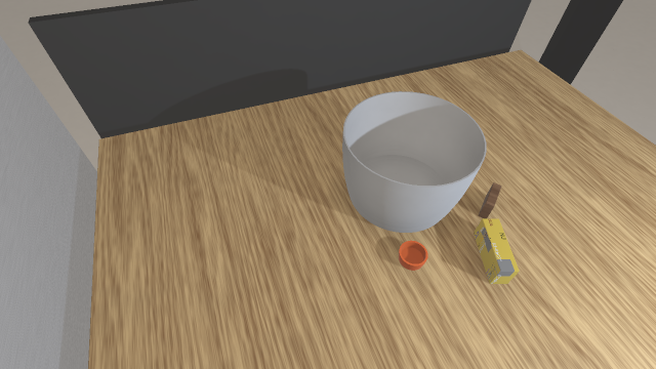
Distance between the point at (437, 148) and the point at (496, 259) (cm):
23
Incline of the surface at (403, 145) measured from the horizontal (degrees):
78
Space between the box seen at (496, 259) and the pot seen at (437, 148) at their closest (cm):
4
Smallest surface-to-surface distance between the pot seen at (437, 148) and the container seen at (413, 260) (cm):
2
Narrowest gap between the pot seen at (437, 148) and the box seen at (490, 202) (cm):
4
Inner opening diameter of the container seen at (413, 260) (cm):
4
